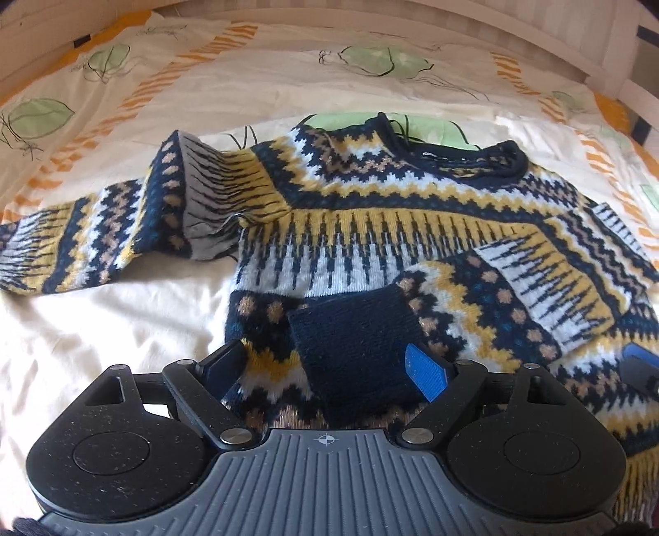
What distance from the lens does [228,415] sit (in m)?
0.068

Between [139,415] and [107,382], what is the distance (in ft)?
0.071

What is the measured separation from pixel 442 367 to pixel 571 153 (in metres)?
0.518

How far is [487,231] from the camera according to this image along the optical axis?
0.715 feet

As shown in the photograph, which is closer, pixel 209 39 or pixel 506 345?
pixel 506 345

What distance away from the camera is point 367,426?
0.126 meters

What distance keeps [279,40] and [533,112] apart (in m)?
0.646

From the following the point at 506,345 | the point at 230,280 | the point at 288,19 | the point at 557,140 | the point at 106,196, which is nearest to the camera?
the point at 506,345

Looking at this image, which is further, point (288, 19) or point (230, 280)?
point (288, 19)

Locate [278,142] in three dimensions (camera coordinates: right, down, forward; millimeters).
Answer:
(-46, -129, 277)

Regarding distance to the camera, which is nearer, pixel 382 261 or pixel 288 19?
pixel 382 261

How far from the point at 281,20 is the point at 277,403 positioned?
3.600 feet

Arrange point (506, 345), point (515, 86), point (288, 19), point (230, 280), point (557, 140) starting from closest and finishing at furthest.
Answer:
point (506, 345)
point (230, 280)
point (557, 140)
point (515, 86)
point (288, 19)

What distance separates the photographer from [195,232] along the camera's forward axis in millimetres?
187

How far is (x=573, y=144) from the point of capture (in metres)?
0.381

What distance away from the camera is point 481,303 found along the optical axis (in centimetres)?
17.2

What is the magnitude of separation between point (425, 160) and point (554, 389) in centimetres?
27.0

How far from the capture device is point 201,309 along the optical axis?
0.169 metres

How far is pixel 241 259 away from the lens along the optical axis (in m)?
0.182

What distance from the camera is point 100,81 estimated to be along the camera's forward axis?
15.93 inches

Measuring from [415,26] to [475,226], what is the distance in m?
0.957

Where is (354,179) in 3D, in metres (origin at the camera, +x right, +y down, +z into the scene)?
(0.024, -0.084, 0.258)

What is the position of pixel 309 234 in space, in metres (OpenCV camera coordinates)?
(-0.011, -0.028, 0.205)
